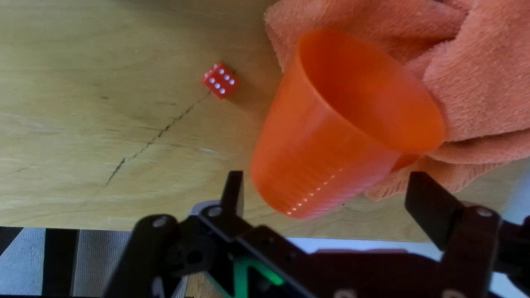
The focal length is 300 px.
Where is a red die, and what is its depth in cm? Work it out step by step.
Position in the image: (220, 80)
Edges: (210, 69), (232, 92)
Span in pixels = sqrt((232 - 210)^2 + (92 - 69)^2) = 32 px
Real span ≈ 1.7 cm
Distance from the camera = focal length * real span / span in pixels = 300 * 1.7 / 32 = 15.9 cm
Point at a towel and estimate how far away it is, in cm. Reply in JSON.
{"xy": [484, 79], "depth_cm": 13.7}
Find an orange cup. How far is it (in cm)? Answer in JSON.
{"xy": [314, 140], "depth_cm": 12.3}
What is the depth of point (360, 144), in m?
0.114
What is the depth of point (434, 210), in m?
0.132
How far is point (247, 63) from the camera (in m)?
0.184
